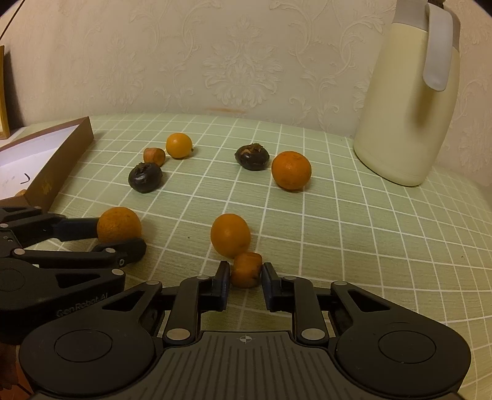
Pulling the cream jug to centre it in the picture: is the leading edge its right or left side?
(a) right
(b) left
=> (b)
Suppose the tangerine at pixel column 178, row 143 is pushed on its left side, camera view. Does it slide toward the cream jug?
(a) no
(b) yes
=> (b)
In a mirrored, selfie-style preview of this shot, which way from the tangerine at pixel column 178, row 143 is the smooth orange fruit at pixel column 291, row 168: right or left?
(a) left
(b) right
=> (a)
